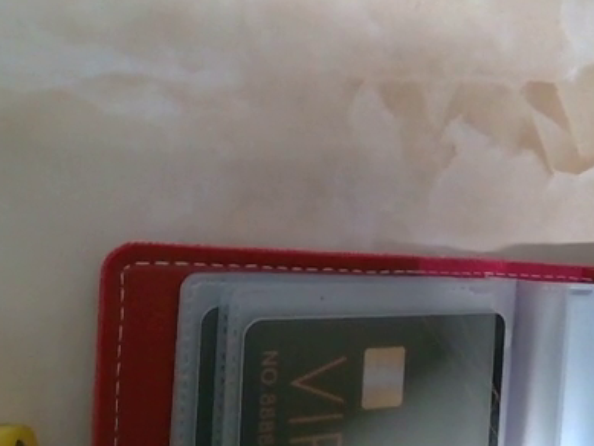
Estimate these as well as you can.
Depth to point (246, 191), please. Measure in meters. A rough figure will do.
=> 0.11 metres.
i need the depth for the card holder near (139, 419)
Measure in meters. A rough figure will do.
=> 0.10 metres.
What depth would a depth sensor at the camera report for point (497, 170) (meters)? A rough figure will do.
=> 0.13 metres.
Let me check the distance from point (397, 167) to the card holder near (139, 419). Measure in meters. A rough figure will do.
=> 0.07 metres.
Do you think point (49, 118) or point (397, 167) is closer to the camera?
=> Point (49, 118).
